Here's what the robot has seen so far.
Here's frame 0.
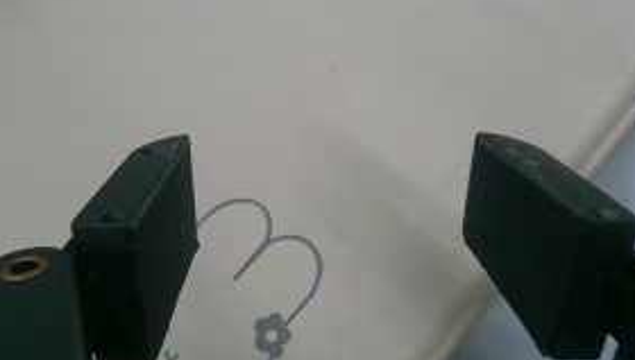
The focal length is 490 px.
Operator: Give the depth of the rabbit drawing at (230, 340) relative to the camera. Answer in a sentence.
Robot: I'd say 0.141m.
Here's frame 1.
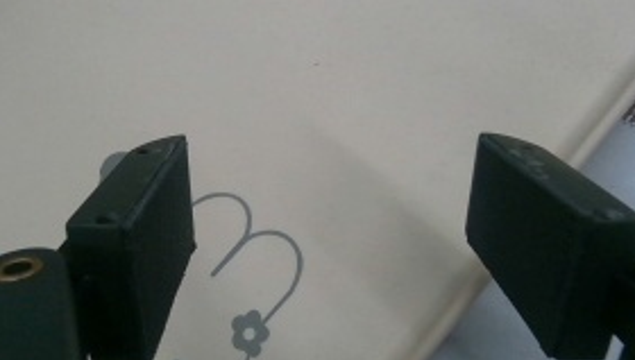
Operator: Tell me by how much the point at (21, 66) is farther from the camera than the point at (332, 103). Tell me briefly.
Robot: 0.053m farther.
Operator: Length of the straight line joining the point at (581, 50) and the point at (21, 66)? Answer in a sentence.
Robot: My estimate is 0.222m.
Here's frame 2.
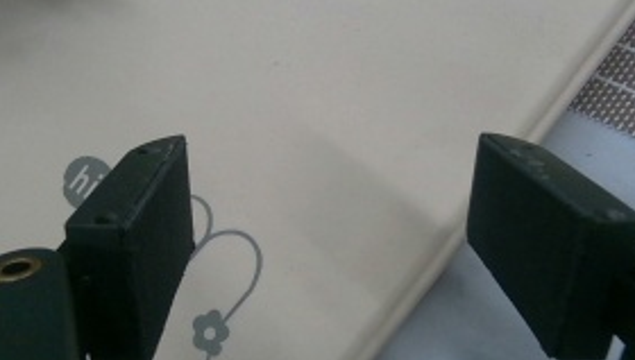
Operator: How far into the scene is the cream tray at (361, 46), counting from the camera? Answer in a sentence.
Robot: The depth is 0.166m.
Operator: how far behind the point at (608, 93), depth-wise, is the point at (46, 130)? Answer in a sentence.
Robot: I'd say 0.048m.
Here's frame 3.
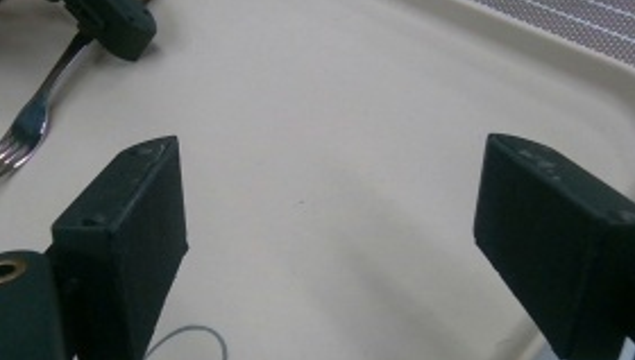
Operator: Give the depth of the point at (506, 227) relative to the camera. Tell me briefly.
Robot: Depth: 0.099m.
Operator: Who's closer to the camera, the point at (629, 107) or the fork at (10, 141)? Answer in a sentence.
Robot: The nearer one is the point at (629, 107).
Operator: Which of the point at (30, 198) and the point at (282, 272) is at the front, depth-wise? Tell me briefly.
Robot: The point at (282, 272).
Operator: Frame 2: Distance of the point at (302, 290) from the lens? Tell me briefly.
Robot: Somewhere near 0.133m.
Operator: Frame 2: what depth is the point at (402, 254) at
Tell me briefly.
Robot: Depth: 0.131m.
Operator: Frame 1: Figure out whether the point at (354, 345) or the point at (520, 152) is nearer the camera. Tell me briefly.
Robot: Closer: the point at (520, 152)
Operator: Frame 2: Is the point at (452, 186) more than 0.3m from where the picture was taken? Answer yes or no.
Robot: No
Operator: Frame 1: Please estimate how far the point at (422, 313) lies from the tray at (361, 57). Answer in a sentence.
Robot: That's roughly 0.087m.
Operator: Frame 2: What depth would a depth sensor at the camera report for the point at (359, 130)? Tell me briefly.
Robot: About 0.151m.
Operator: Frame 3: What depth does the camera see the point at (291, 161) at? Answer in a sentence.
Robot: The camera is 0.191m from the point at (291, 161).
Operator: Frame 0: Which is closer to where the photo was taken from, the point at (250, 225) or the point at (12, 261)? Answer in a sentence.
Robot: The closer one is the point at (12, 261).
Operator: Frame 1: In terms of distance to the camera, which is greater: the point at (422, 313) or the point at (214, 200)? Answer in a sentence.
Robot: The more distant is the point at (214, 200).
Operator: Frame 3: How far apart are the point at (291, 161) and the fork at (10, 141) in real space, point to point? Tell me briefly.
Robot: Estimated: 0.139m.
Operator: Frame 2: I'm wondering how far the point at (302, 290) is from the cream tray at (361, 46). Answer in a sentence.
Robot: That's roughly 0.084m.
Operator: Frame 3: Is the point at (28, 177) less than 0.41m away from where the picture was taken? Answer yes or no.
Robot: Yes
